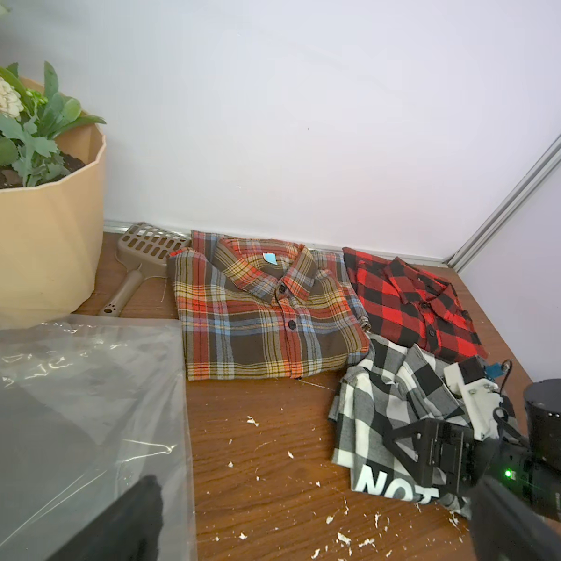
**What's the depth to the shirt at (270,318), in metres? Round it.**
0.43 metres.

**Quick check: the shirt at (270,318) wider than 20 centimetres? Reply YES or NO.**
YES.

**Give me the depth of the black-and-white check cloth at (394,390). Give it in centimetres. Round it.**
46 centimetres.

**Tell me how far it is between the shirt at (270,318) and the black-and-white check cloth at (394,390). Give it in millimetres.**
208 millimetres.

